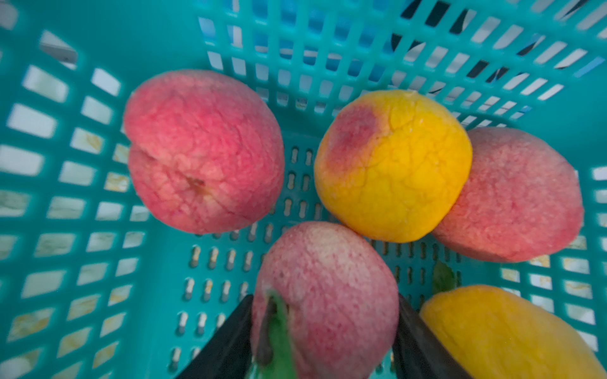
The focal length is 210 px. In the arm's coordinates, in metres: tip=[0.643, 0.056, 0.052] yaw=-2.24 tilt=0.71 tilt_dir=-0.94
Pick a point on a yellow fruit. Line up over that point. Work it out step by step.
Yellow fruit: pixel (393, 163)
Going straight down, the gripper lands at: (316, 306)
Gap right in the picture ≈ 0.021 m
Gap up in the picture ≈ 0.055 m
Picture right, in the arm's axes = (cos(yaw), sin(yaw)) = (cos(-2.24), sin(-2.24)) = (-0.620, -0.784)
Picture up, in the arm's axes = (-sin(yaw), cos(yaw)) = (0.784, -0.620)
Move = gap right * picture right + gap up * picture up = 0.021 * (-0.620, -0.784) + 0.055 * (0.784, -0.620) = (0.030, -0.051) m
Goal = tip + move = (0.643, 0.056) + (0.030, -0.051) = (0.673, 0.005) m
Length of the move = sqrt(0.030^2 + (-0.051)^2) = 0.059 m
Lined up before the move (within 0.02 m)? 0.059 >= 0.02, so no
